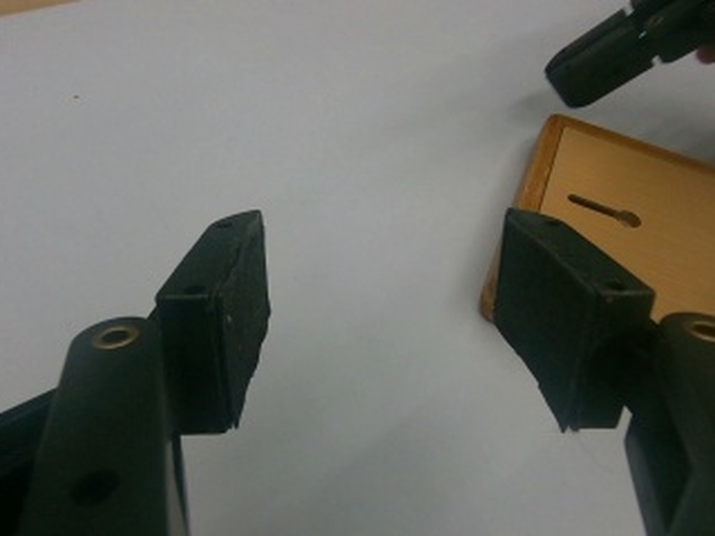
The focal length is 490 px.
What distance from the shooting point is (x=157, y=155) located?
22.8 centimetres

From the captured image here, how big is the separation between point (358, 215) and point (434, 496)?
0.391 feet

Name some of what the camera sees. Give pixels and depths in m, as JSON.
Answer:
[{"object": "board", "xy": [660, 235], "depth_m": 0.225}]

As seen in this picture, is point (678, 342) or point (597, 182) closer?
point (678, 342)

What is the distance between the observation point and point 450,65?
309mm

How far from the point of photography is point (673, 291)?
0.21m

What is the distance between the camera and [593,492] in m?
0.15

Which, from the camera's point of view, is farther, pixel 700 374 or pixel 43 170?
pixel 43 170

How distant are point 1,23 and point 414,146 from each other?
0.26m

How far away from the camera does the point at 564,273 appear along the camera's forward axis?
85 mm

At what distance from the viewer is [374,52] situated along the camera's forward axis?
310mm

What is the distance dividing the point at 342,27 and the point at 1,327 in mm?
270

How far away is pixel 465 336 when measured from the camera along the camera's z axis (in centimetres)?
18.3

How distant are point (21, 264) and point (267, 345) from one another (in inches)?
3.95

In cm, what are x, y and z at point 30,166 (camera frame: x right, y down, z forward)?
(-14.7, -4.6, 21.5)

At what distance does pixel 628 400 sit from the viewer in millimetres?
78

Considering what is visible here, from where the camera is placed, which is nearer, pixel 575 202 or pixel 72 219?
pixel 72 219

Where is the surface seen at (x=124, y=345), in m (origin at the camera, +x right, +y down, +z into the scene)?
(-0.035, 0.012, 0.073)
